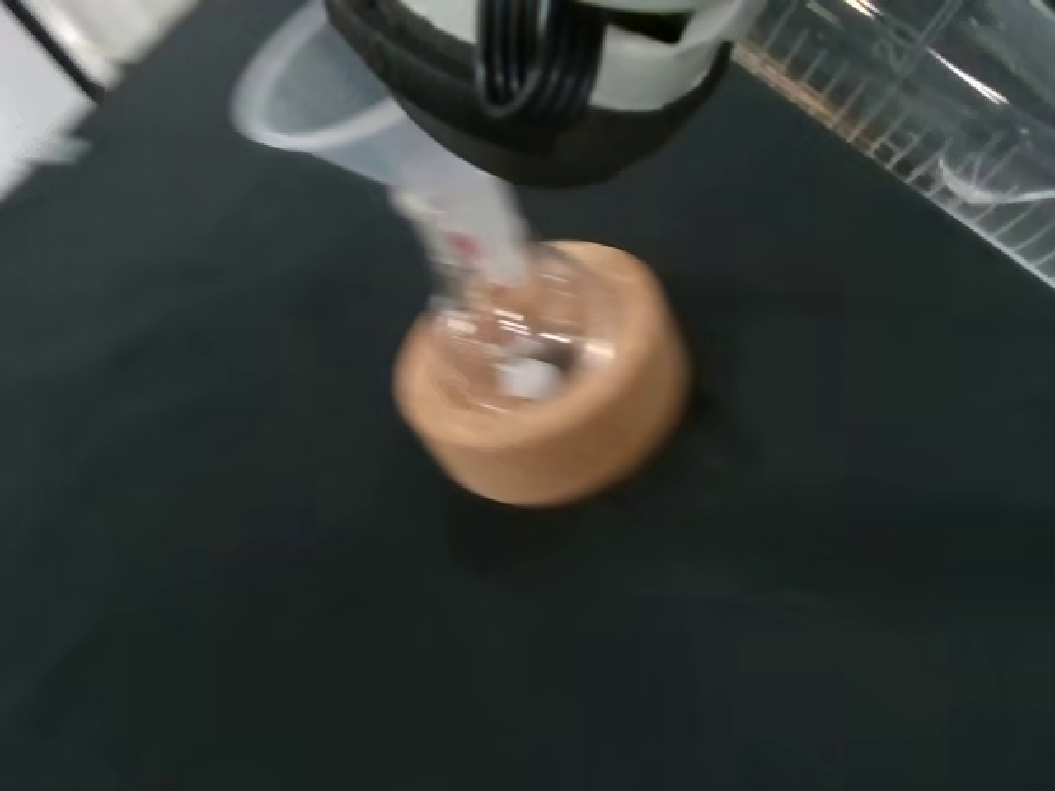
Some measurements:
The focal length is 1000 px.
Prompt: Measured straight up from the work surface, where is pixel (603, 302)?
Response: ~0.032 m

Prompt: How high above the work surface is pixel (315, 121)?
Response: ~0.121 m

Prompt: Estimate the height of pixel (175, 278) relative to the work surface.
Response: ~0.000 m

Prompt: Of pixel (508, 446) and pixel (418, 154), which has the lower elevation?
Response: Pixel (508, 446)

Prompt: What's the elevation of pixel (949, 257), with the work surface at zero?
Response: ~0.000 m

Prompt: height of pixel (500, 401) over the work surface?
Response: ~0.032 m

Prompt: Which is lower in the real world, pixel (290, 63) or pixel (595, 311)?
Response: Pixel (595, 311)

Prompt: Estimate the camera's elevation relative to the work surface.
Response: ~0.219 m

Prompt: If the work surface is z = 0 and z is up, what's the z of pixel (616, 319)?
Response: ~0.030 m

